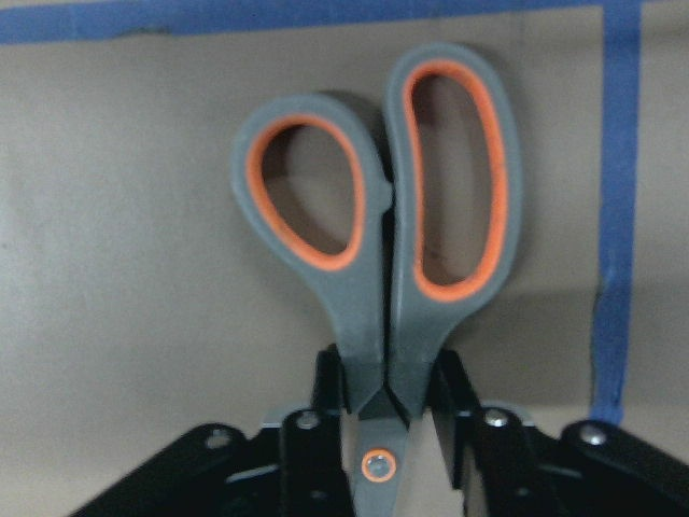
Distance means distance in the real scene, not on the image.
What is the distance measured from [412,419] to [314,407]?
0.147 ft

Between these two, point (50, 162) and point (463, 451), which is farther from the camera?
point (50, 162)

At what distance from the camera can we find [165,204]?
0.492ft

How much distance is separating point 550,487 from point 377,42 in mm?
118

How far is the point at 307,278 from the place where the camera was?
0.450 feet

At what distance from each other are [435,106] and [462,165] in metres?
0.02

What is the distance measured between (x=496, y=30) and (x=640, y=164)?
0.06 m

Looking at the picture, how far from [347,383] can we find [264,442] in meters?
0.04

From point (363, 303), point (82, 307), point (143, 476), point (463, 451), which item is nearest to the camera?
point (143, 476)

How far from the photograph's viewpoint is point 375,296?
13.5 centimetres

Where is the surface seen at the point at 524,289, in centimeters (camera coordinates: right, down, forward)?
(5.2, 0.9, 14.9)

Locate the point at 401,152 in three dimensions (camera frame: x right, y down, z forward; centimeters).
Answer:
(1.4, -2.8, 13.4)

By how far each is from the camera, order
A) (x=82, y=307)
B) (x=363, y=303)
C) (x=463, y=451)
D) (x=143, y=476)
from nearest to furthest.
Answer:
(x=143, y=476)
(x=463, y=451)
(x=363, y=303)
(x=82, y=307)

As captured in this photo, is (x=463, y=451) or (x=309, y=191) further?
(x=309, y=191)

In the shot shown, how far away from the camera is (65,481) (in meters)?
0.16

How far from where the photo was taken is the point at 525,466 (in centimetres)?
8.9

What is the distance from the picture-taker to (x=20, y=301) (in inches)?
6.14

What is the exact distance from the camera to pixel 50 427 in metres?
0.16

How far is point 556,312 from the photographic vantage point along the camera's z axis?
0.15 m

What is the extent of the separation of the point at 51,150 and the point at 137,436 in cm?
9.3

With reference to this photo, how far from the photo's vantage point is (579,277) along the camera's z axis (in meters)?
0.15

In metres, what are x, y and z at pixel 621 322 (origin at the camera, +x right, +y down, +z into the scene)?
(0.081, 0.019, 0.149)

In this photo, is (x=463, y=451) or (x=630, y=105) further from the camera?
(x=630, y=105)
